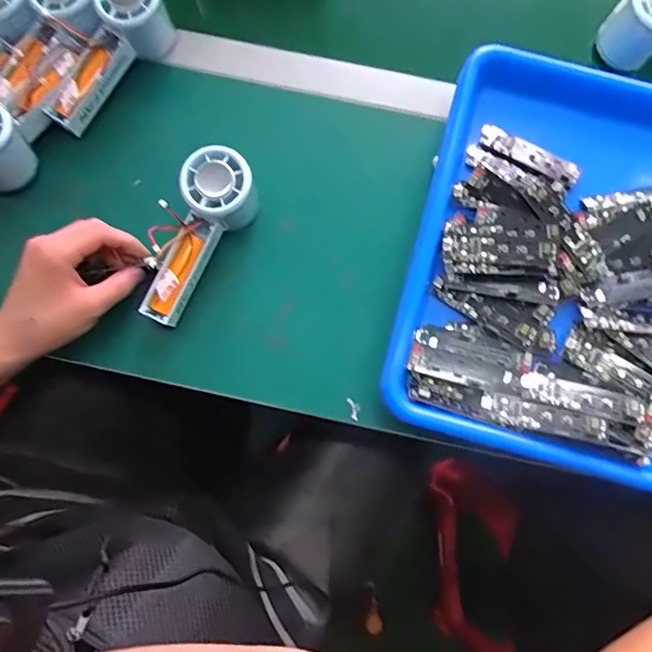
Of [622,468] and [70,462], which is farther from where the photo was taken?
[70,462]

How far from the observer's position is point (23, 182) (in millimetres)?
479

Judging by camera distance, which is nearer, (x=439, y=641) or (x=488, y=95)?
(x=488, y=95)

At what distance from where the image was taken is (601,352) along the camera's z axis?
0.416 metres

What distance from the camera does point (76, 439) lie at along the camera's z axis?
1.712 feet

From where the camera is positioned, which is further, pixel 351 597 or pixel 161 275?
pixel 351 597

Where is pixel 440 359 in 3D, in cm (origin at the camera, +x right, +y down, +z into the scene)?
(9.2, 2.7, 41.4)

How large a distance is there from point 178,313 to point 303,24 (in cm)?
56.8

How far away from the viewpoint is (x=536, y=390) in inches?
15.73

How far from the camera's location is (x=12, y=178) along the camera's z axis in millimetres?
470

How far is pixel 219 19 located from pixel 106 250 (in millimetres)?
344

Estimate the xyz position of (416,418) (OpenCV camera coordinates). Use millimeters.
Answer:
(68, 70, 387)

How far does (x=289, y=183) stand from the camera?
0.635 meters

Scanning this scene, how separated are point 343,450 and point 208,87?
14.66 inches

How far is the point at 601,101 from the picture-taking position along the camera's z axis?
0.529m

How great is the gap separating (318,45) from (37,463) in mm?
748

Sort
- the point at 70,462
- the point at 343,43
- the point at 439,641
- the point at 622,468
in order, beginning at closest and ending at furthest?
1. the point at 622,468
2. the point at 70,462
3. the point at 343,43
4. the point at 439,641

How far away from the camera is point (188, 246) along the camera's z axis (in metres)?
0.432

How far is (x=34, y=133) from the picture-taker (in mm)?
490

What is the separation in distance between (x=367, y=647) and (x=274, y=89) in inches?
48.16

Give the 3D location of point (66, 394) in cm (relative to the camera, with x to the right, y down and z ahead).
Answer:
(-26.3, 6.9, 52.0)

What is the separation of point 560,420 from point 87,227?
40.4 cm

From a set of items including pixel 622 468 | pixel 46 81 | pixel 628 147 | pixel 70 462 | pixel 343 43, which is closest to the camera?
pixel 622 468
